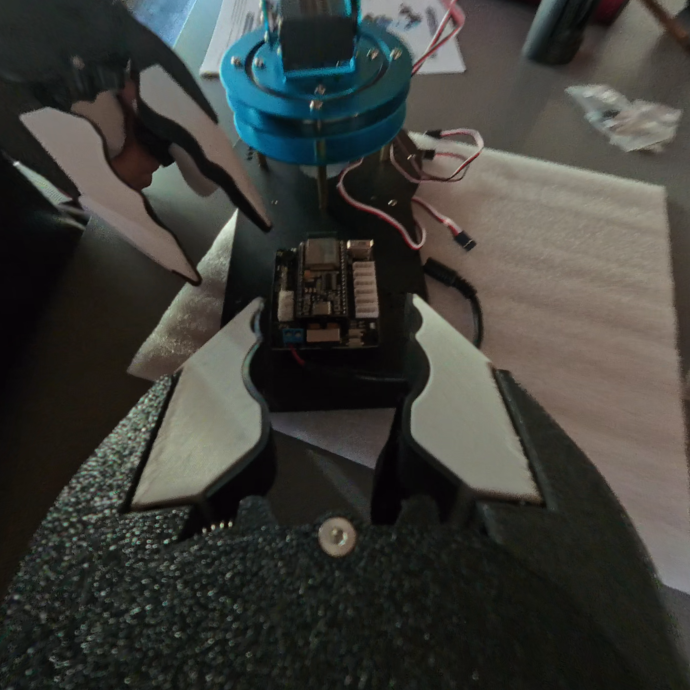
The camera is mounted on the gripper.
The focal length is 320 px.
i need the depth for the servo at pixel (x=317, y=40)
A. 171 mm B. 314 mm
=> A.
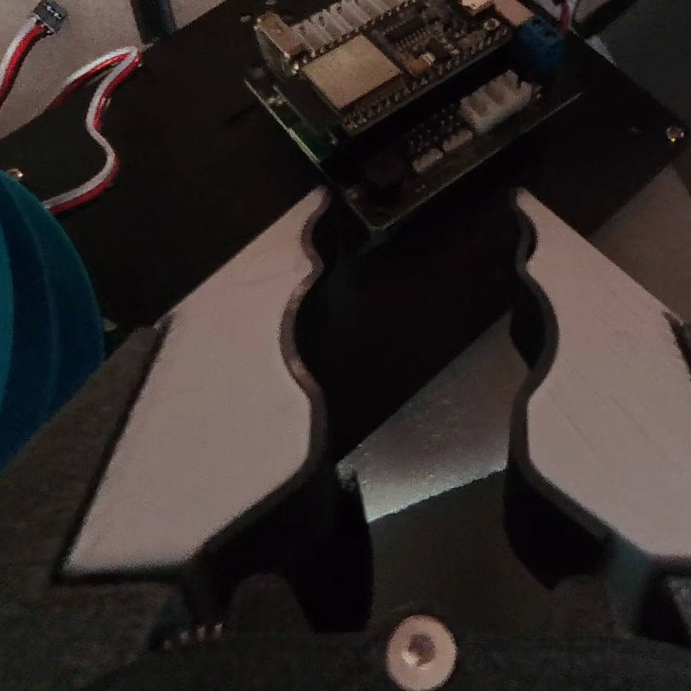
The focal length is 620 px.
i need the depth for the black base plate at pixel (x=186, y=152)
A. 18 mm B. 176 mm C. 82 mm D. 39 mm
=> B.
